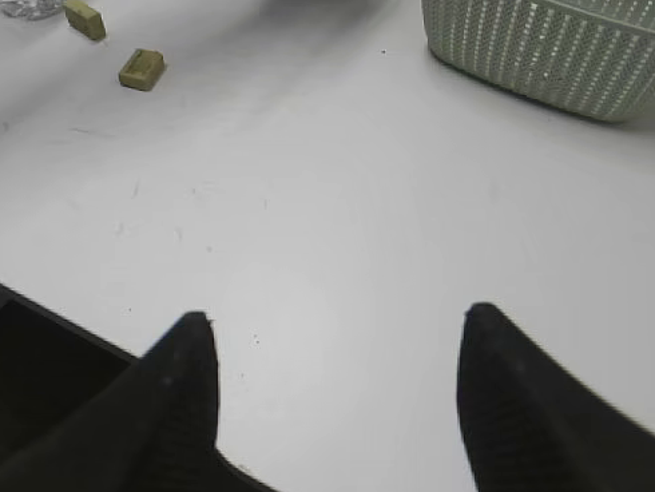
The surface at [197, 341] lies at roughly 10.4 centimetres from the camera.
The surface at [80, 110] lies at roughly 47.3 centimetres from the camera.
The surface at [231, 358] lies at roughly 36.5 centimetres from the camera.
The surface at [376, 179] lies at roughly 44.0 centimetres from the camera.
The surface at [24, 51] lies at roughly 50.8 centimetres from the camera.
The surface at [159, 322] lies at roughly 37.7 centimetres from the camera.
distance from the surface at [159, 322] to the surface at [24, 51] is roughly 27.0 centimetres
